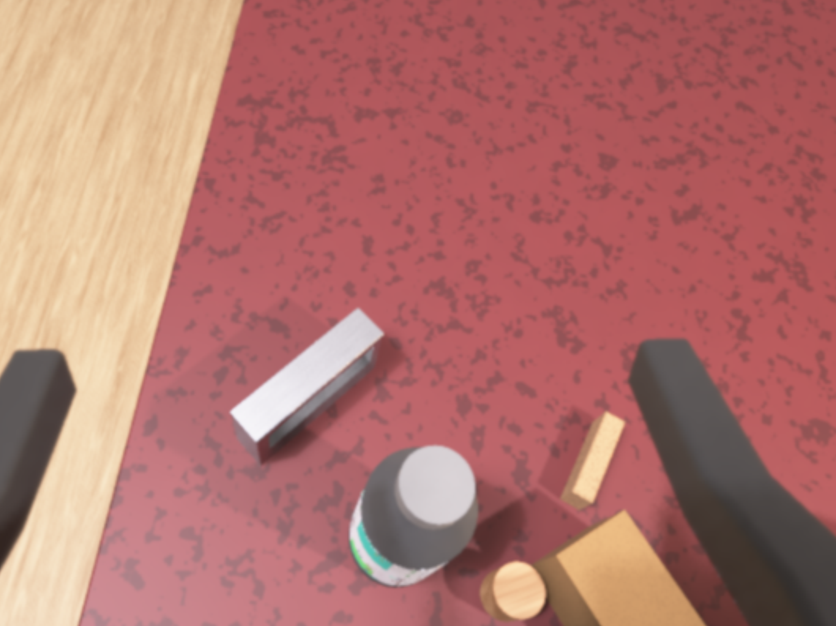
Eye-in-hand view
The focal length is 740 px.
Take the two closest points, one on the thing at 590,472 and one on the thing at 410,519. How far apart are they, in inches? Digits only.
2.9
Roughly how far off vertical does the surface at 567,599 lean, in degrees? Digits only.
0
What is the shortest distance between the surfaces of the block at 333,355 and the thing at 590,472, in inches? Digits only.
5.2
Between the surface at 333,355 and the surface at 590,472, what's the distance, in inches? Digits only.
6.3
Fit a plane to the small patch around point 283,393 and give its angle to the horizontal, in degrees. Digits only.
0
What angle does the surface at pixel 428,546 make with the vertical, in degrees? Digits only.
24
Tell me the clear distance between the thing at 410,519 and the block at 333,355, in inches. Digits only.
2.1
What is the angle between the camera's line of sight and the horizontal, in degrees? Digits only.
64
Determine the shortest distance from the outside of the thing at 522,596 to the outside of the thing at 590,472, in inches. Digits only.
2.0
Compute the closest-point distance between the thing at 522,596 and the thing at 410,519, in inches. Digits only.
1.1
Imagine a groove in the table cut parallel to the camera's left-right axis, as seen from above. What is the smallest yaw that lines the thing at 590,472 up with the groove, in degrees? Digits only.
62
